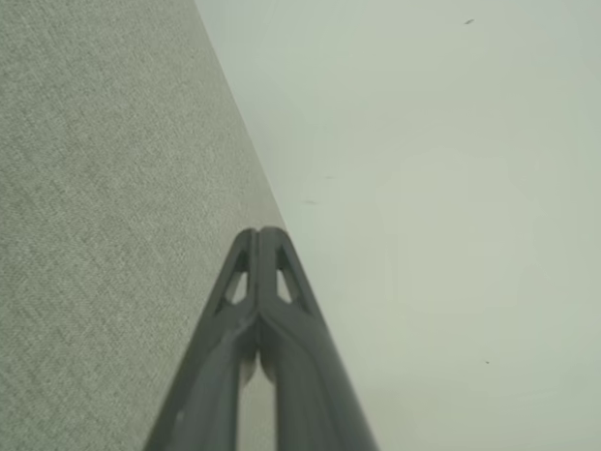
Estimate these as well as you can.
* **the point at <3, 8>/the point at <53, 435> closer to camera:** the point at <53, 435>
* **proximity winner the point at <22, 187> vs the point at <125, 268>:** the point at <22, 187>
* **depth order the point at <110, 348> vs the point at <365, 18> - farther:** the point at <365, 18>
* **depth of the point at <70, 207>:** 19.2 centimeters
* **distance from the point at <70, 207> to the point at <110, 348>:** 6.4 centimeters
